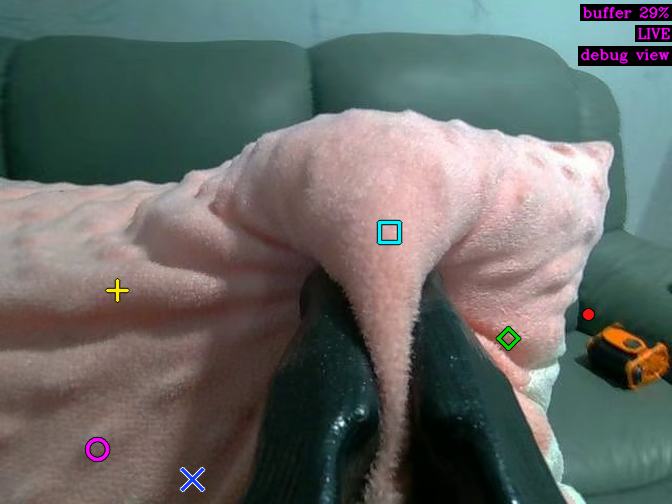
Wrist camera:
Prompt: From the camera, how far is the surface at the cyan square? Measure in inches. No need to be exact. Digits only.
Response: 3

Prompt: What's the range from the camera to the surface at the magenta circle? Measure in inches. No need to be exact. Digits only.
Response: 4

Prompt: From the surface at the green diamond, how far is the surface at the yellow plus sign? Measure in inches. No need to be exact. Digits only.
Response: 4

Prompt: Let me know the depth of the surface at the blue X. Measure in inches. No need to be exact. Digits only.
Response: 4

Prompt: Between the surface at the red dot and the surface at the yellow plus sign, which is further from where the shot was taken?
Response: surface at the red dot

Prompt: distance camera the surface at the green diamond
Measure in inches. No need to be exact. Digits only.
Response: 4

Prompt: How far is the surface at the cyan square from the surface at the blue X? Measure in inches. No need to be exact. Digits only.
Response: 3

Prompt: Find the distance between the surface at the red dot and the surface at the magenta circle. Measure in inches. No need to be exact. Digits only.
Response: 38

